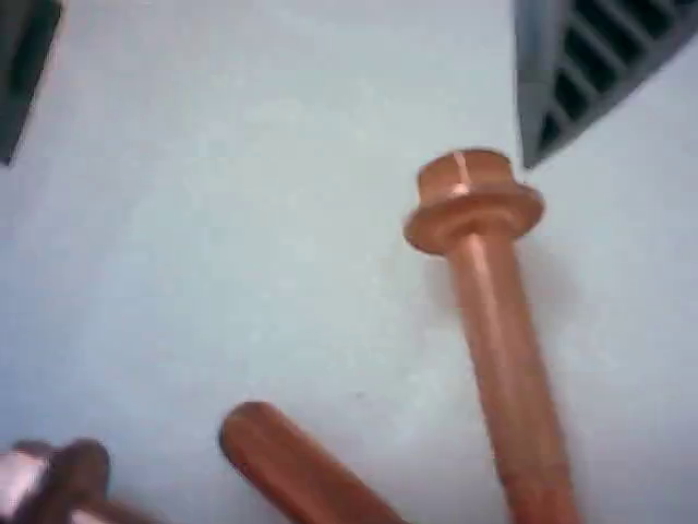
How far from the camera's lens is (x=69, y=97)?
0.15 metres

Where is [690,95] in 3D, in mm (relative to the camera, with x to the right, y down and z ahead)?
(98, -44, 137)

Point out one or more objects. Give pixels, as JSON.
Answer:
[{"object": "flanged bolt", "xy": [485, 295]}]

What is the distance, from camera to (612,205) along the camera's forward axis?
155 mm

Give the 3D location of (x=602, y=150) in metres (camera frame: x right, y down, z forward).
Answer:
(0.078, -0.031, 0.146)

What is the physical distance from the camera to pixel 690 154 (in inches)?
5.73

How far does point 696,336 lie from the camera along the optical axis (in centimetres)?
17.8

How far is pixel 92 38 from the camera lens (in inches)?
5.42

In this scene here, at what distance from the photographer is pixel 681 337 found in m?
0.18

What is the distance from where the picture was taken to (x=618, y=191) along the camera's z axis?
0.15 m

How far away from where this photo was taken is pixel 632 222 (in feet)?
0.52
